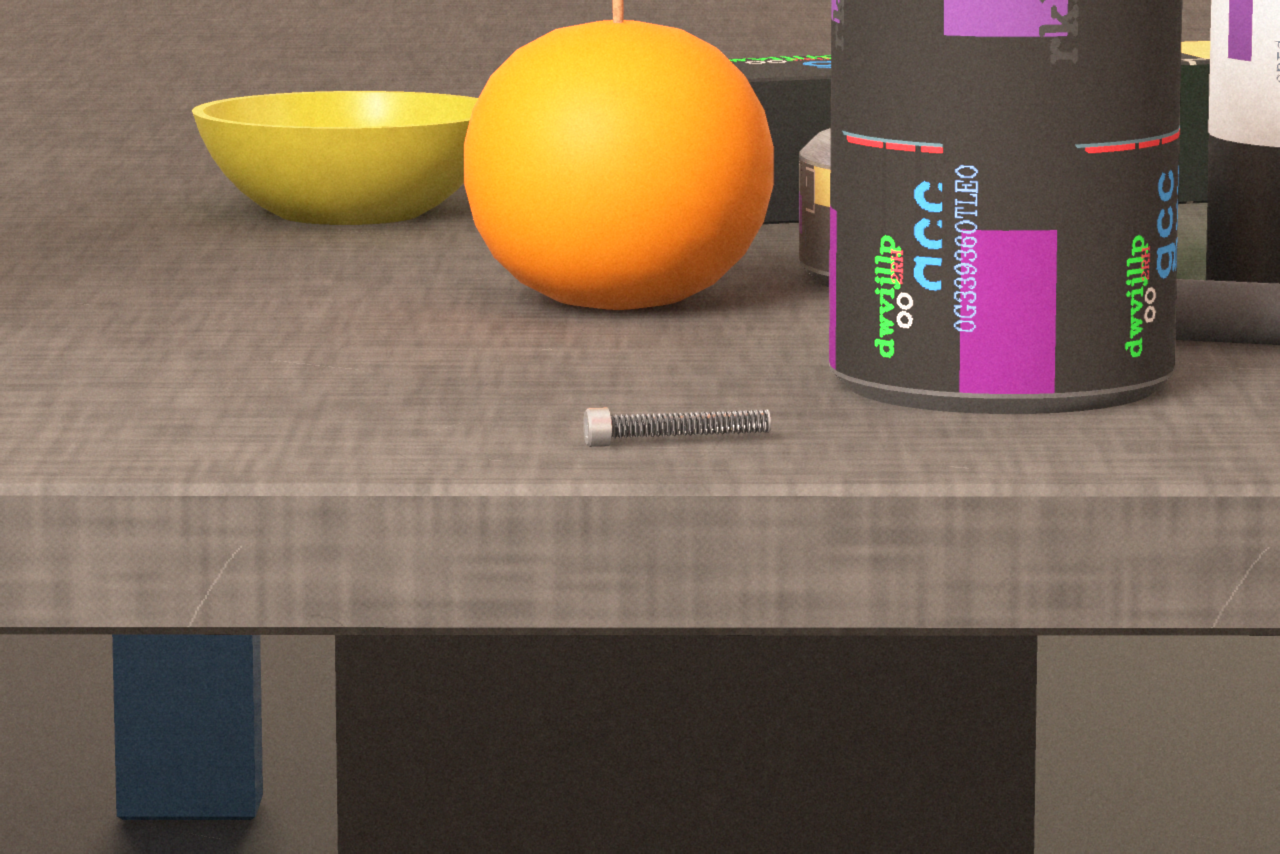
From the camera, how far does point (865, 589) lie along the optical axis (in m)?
0.896

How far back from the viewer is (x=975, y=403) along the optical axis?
0.963 meters

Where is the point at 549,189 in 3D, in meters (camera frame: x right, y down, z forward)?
(-0.021, -0.055, 1.064)

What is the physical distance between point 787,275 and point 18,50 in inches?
22.87

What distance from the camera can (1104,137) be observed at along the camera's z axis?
3.133ft

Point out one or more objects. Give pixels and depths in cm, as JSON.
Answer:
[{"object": "bowl", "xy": [340, 157], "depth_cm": 121.0}]

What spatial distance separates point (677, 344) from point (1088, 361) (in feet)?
0.400

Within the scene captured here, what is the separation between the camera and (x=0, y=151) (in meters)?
1.384

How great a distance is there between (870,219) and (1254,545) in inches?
4.81

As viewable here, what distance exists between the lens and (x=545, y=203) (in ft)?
3.493

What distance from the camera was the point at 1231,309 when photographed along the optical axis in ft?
3.423

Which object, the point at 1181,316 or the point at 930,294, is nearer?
the point at 930,294

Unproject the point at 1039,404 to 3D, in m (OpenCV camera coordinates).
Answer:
(0.083, -0.005, 0.963)

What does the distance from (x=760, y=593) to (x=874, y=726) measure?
1972 mm

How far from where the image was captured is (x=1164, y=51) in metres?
0.965

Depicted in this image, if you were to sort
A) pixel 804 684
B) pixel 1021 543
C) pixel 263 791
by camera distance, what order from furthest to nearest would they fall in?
pixel 263 791 > pixel 804 684 > pixel 1021 543

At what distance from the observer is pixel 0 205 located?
1271mm

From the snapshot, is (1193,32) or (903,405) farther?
(1193,32)
